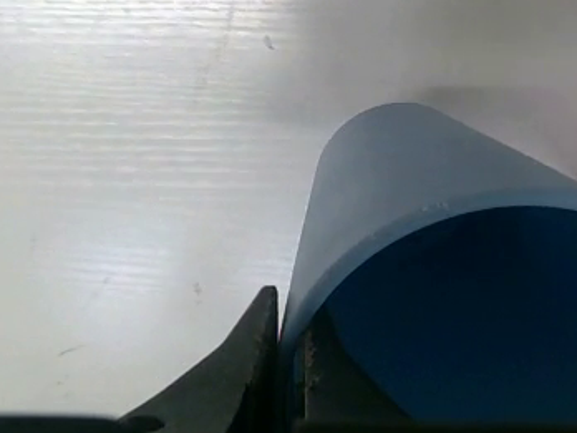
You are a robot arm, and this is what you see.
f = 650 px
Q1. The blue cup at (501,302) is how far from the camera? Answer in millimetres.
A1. ~199 millimetres

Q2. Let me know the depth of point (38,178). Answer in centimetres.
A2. ~32.3 centimetres

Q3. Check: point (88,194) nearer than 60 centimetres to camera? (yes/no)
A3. yes

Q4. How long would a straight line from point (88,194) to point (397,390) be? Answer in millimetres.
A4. ~206 millimetres

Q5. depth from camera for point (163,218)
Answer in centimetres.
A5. ~32.7 centimetres

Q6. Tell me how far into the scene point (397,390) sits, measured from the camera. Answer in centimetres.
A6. ~17.3 centimetres

